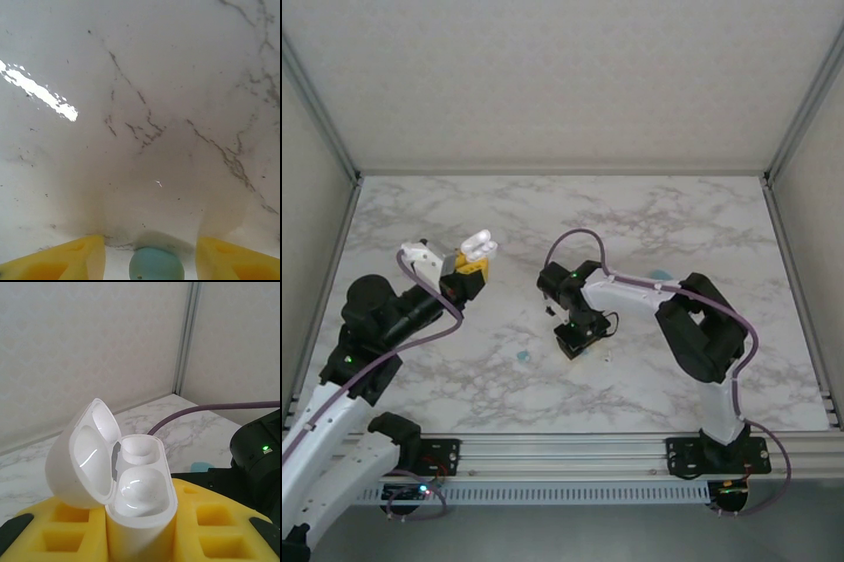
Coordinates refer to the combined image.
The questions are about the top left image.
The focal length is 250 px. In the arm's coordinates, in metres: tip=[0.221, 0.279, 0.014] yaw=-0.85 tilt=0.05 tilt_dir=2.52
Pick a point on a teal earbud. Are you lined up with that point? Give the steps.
Teal earbud: pixel (156, 272)
Going straight down, the gripper lands at: (153, 243)
Error right in the image: about 0.002 m
Error up in the image: about -0.006 m
Image right, in the arm's axes = (cos(yaw), sin(yaw)) = (cos(-0.85), sin(-0.85)) = (0.660, -0.751)
Image up, in the arm's axes = (-sin(yaw), cos(yaw)) = (0.751, 0.660)
Move = error right * image right + error up * image up = 0.002 * (0.660, -0.751) + (-0.006) * (0.751, 0.660) = (-0.003, -0.005) m
Goal = tip + move = (0.221, 0.279) + (-0.003, -0.005) = (0.218, 0.274) m
Distance to move = sqrt((-0.003)^2 + (-0.005)^2) = 0.006 m
Lined up (within 0.02 m)? 0.006 < 0.02, so yes
